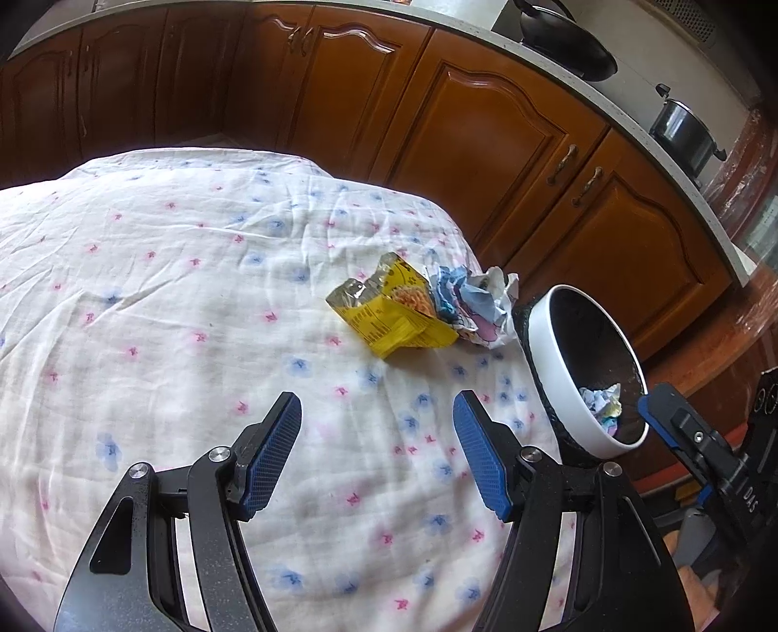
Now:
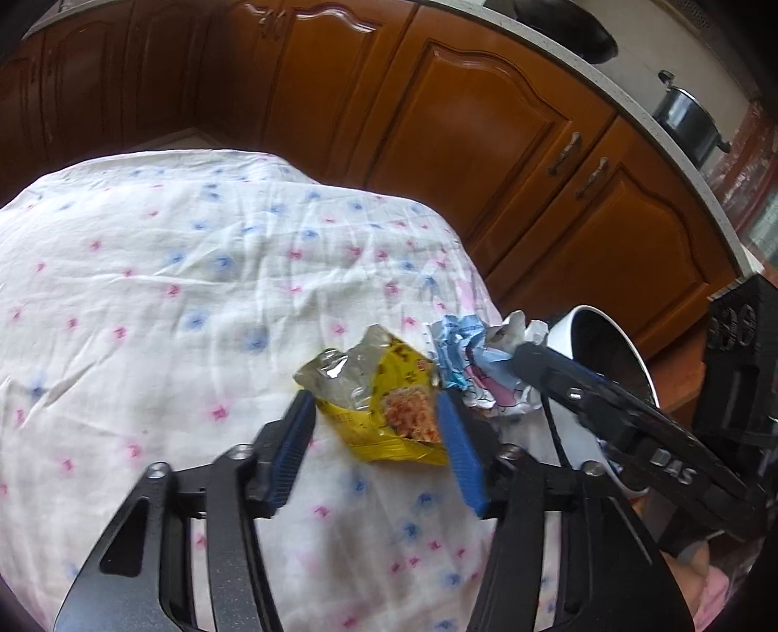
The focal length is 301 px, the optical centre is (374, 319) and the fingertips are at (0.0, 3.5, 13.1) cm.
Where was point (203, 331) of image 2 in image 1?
[261, 266]
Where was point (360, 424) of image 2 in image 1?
[376, 311]
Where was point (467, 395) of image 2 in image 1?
[455, 321]
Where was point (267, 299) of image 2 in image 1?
[309, 250]
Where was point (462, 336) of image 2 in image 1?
[452, 281]
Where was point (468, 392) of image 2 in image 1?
[455, 316]
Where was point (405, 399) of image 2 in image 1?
[408, 294]
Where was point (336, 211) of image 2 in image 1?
[361, 199]
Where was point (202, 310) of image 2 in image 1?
[261, 253]
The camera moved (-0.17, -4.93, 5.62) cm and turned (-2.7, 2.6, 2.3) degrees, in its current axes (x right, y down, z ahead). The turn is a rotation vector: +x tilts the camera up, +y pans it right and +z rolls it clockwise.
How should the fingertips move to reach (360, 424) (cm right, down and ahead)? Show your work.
Same point in image 1: (376, 311)
Lens distortion: small
Without the rotation = (376, 311) rotated by (2.7, -2.6, -2.3) degrees = (362, 297)
Disparity in y = 297 - 424 = -127 px
Pixels from centre = 297 - 319 = -22 px
Depth = (focal length * move down - pixels from centre * move ahead) / disparity = (301 * (-4.93) - (-22) * 5.62) / (-127) = (-1483.93 - (-123.64)) / (-127) = -1360.29 / (-127) = 10.7 cm
Right of the camera ≈ -0.5 cm
Down from the camera ≈ 3.9 cm
Offset = (right, down, depth) - fingertips = (-0.5, 3.9, 10.7) - (0.0, 3.5, 13.1) = (-0.5, 0.4, -2.4) cm
Is that point where the fingertips would close? yes
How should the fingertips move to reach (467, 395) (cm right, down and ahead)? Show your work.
Same point in image 1: (455, 321)
Lens distortion: small
Without the rotation = (455, 321) rotated by (2.7, -2.6, -2.3) degrees = (440, 304)
Disparity in y = 304 - 395 = -91 px
Pixels from centre = 304 - 319 = -15 px
Depth = (focal length * move down - pixels from centre * move ahead) / disparity = (301 * (-4.93) - (-15) * 5.62) / (-91) = (-1483.93 - (-84.3)) / (-91) = -1399.63 / (-91) = 15.4 cm
Right of the camera ≈ 5.1 cm
Down from the camera ≈ 4.2 cm
Offset = (right, down, depth) - fingertips = (5.1, 4.2, 15.4) - (0.0, 3.5, 13.1) = (5.1, 0.7, 2.3) cm
Is that point where the fingertips would close? no
